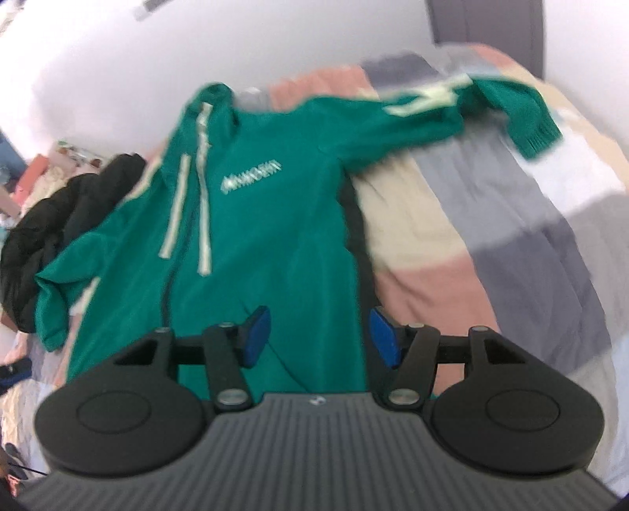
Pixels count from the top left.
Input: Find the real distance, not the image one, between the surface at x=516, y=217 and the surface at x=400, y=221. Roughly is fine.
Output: It comes to 144 mm.
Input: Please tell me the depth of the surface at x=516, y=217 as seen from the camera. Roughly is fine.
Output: Close to 283 mm.
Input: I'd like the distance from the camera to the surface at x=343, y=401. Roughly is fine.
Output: 56 mm.
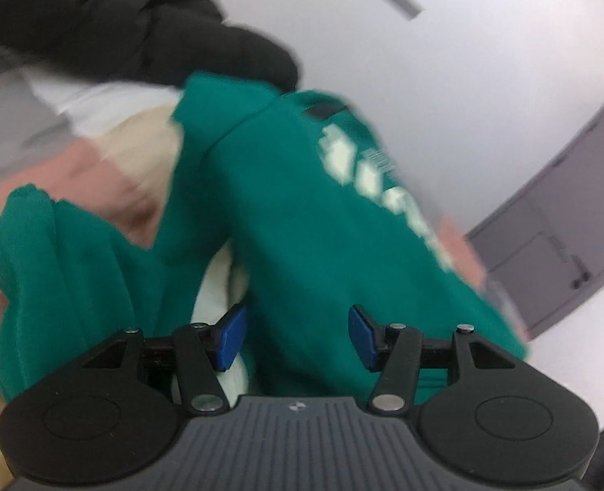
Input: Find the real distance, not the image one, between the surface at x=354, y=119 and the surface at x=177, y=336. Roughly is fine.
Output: It comes to 499 mm.
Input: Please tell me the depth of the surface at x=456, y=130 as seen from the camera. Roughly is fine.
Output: Close to 1637 mm.
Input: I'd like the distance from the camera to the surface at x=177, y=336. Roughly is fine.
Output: 92 mm.
